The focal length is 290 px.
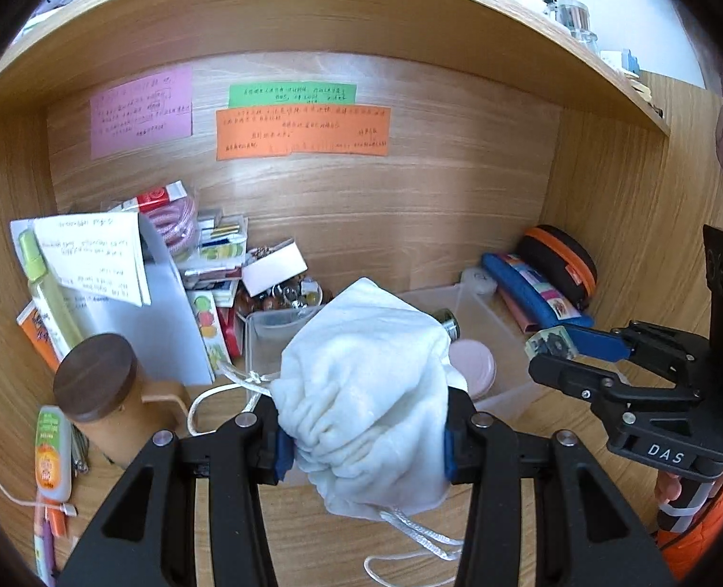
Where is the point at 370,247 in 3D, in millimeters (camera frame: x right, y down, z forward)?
(13, -65, 409)

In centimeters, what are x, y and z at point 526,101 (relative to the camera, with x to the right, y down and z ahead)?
(25.7, -30.0, 32.8)

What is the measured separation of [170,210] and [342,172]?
0.207 metres

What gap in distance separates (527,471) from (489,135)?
1.417 feet

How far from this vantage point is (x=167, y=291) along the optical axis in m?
0.221

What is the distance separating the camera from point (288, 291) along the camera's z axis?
32.9 centimetres

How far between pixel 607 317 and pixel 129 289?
58.8cm

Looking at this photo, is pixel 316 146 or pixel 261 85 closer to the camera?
pixel 261 85

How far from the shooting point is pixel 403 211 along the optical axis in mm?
393

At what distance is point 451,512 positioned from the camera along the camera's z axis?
19.0cm

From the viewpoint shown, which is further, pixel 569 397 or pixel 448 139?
pixel 448 139

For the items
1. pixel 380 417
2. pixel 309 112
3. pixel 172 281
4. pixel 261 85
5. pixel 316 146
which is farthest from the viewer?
pixel 316 146

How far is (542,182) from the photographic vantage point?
0.420 m

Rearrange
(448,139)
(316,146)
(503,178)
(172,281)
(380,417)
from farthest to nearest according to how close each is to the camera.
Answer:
(503,178)
(448,139)
(316,146)
(172,281)
(380,417)

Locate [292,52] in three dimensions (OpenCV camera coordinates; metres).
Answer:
(-0.077, -0.265, 0.233)

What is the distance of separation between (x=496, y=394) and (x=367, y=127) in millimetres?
349

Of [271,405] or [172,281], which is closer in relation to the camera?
[271,405]

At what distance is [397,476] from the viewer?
0.234 ft

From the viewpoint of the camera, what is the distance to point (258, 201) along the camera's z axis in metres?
0.328

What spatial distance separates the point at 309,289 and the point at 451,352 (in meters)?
0.180

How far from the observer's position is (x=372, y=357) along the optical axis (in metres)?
0.084

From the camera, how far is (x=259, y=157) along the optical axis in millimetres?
299

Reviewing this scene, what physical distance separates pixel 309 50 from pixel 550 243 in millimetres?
428
